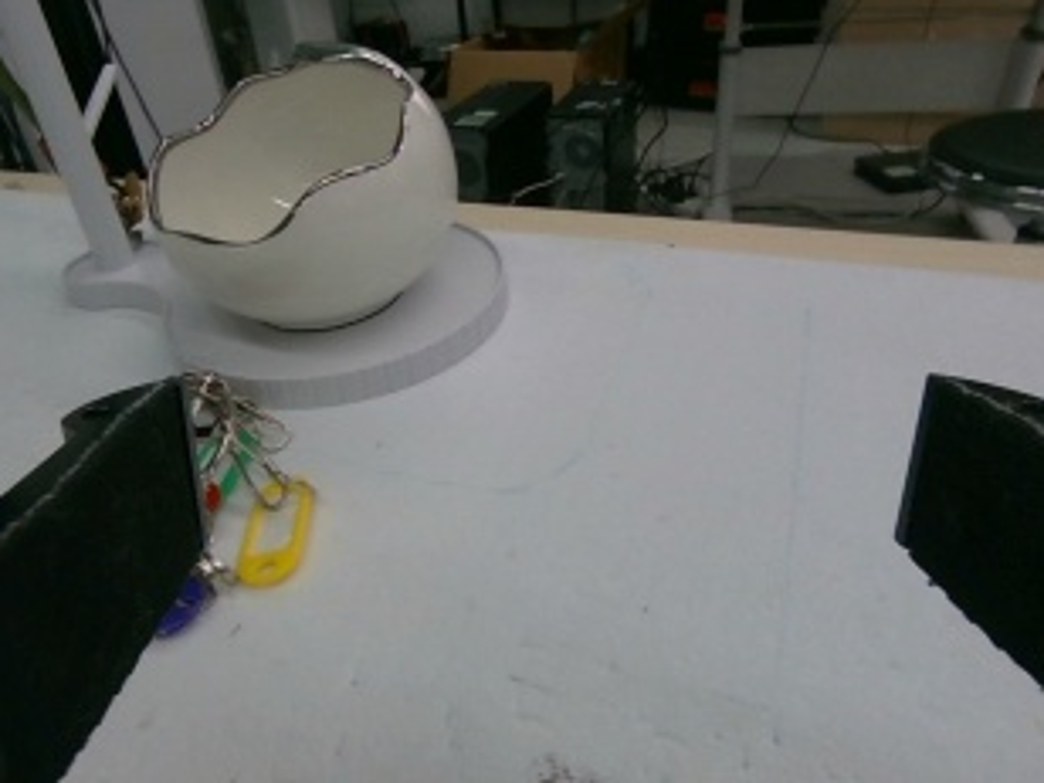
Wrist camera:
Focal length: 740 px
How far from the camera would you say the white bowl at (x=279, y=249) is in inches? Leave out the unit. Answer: 10.9
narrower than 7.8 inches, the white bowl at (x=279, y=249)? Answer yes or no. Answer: yes
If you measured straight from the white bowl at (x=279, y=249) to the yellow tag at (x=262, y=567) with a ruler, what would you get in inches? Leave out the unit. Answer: 4.6
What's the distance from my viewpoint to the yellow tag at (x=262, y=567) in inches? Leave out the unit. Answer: 9.3
